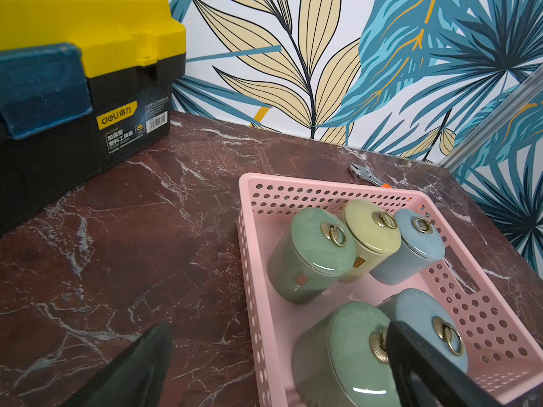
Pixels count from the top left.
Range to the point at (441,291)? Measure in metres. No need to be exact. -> Its depth is about 0.36 metres.
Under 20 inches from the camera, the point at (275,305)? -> Yes
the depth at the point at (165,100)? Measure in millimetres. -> That's 334 millimetres.
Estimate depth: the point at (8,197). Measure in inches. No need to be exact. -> 8 inches or so.
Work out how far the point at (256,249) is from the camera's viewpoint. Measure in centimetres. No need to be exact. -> Estimated at 22 centimetres.
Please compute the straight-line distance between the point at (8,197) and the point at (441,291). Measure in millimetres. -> Approximately 547 millimetres.
